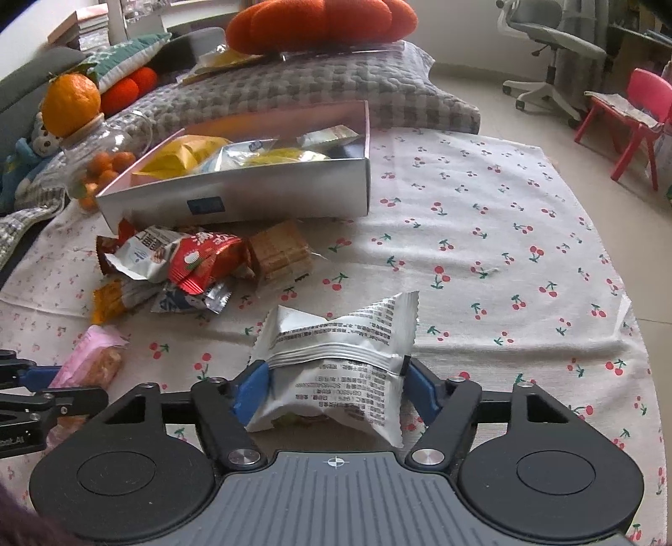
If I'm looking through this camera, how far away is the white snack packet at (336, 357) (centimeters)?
11.9 cm
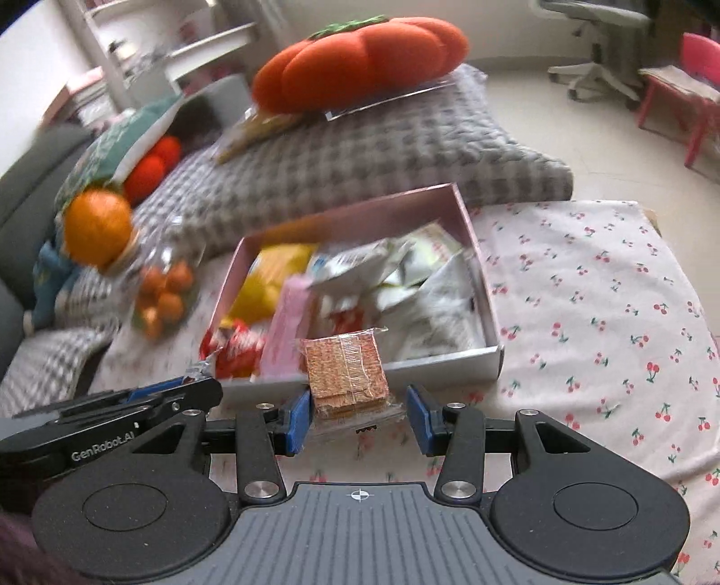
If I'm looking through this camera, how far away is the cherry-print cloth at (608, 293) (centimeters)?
23.7 cm
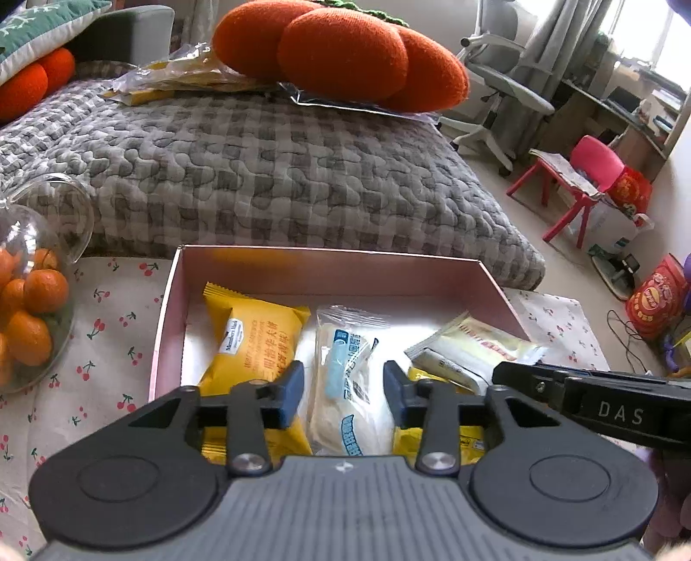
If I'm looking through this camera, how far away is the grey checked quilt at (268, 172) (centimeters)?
24.7 cm
